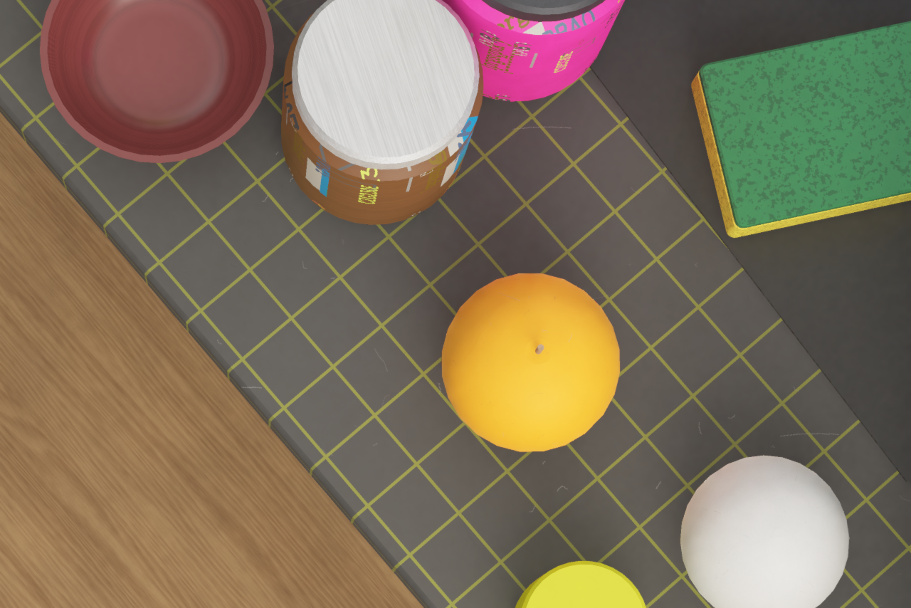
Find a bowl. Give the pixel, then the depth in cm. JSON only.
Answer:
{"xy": [156, 72], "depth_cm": 124.8}

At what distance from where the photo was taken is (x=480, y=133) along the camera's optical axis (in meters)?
1.26

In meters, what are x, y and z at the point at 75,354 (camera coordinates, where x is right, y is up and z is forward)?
(-0.236, -0.032, 1.881)

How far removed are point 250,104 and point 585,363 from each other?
0.573 feet

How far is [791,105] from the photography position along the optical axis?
1.24m

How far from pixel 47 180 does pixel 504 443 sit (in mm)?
762

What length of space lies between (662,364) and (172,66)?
0.24 meters

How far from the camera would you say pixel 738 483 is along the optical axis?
1186 millimetres

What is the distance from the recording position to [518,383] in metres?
1.18

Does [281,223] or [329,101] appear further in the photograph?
[281,223]

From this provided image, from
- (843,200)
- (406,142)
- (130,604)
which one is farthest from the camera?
(130,604)

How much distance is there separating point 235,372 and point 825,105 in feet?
0.87

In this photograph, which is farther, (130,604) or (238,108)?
(130,604)

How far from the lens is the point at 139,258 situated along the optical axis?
1.24 metres

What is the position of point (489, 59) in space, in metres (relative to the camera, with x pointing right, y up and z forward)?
(0.013, 0.096, 1.191)

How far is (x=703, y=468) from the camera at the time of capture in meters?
1.24

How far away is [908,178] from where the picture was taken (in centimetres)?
123.4

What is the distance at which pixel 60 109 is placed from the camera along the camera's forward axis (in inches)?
48.03
